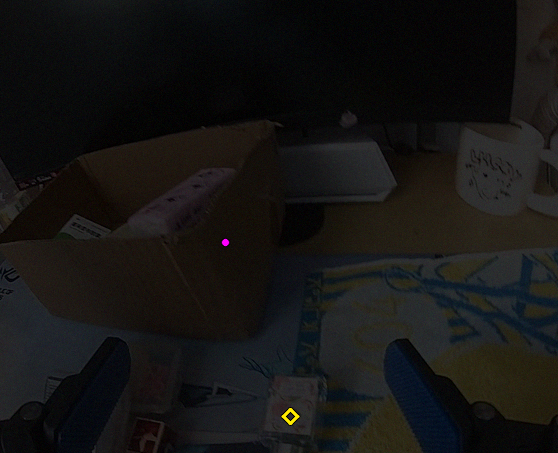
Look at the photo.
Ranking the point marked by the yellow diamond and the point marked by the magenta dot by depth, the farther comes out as the point marked by the magenta dot.
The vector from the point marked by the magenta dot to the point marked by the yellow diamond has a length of 0.104 m.
